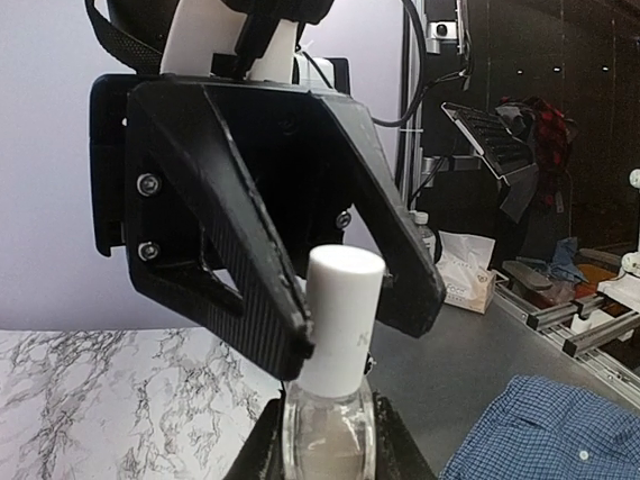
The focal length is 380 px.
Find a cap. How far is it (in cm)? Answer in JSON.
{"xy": [345, 274], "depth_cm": 7.1}
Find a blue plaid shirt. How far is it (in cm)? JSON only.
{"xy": [551, 429], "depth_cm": 38.0}
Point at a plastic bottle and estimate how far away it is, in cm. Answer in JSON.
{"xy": [330, 426], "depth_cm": 7.2}
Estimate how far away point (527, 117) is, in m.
1.295
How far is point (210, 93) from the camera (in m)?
0.105
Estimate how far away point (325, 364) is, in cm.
7.3
